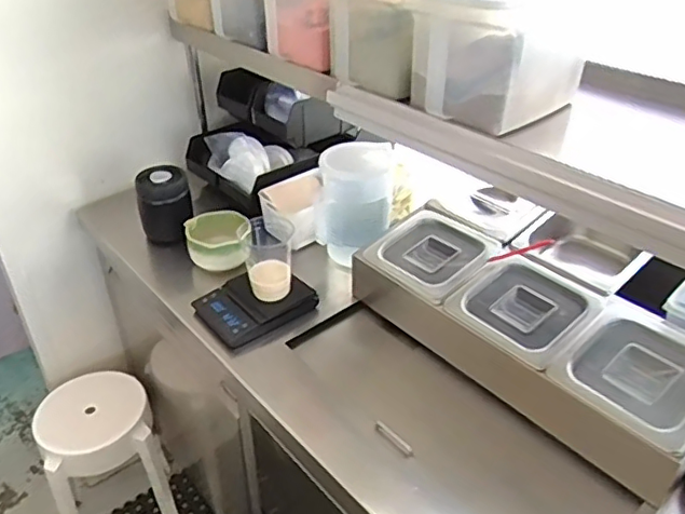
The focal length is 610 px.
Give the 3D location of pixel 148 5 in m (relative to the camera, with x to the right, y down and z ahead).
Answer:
(-0.382, -0.493, 1.184)

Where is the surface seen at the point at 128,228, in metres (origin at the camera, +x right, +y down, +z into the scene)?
(-0.422, -0.057, 1.187)

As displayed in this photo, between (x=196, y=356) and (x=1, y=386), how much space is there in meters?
1.184

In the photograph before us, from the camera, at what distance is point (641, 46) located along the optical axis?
846 mm

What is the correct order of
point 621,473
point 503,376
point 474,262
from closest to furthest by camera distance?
point 621,473
point 503,376
point 474,262

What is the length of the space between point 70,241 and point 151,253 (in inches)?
10.30

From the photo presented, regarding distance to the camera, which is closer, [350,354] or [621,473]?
[621,473]

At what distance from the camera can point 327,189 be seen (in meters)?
1.037

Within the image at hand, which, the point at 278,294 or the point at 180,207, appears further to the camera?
the point at 180,207

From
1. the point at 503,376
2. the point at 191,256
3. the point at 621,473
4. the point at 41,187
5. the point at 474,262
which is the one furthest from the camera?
the point at 41,187

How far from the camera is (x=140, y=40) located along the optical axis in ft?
3.980

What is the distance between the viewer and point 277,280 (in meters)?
0.997

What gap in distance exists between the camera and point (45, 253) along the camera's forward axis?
128.0 centimetres

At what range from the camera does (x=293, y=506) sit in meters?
1.300

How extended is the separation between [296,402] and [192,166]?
609mm

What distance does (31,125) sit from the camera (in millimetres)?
1165

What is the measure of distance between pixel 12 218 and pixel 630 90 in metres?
1.148

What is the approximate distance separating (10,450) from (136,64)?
1.191 meters

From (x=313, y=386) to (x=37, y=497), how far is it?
3.648ft

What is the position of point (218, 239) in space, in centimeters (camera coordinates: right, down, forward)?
(-22.0, -3.2, 107.5)

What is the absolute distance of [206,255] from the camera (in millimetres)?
1090

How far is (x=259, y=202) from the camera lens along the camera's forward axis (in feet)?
3.859

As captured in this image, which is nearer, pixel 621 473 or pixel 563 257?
pixel 621 473
